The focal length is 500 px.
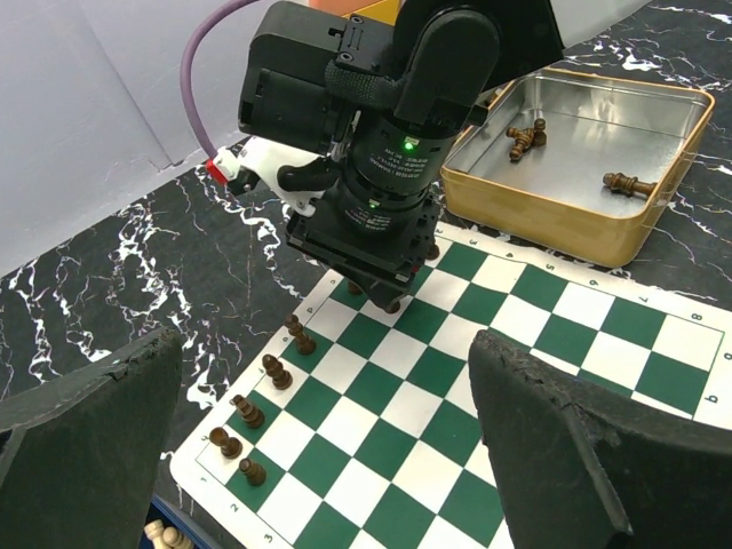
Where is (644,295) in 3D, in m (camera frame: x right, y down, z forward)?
(0.220, 0.017, 0.406)

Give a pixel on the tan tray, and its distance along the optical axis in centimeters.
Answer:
(565, 229), 42.9 centimeters

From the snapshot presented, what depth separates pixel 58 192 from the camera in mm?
622

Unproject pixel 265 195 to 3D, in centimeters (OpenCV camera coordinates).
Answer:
(-12.3, -9.7, 59.9)

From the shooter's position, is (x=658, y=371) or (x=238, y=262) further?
(x=238, y=262)

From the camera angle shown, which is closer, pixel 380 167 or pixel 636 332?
pixel 380 167

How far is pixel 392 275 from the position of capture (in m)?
0.362

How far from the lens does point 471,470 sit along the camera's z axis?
34.8cm

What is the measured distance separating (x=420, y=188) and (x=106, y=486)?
0.242 meters

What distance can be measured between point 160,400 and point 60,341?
485mm

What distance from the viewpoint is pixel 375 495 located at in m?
0.349

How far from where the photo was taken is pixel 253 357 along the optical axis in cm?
44.8

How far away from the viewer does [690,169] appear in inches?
18.96

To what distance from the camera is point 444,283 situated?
455 mm

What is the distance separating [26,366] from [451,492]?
1.494ft

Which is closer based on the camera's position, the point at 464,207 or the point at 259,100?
the point at 259,100

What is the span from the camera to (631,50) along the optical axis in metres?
0.618

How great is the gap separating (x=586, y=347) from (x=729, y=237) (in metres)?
0.161
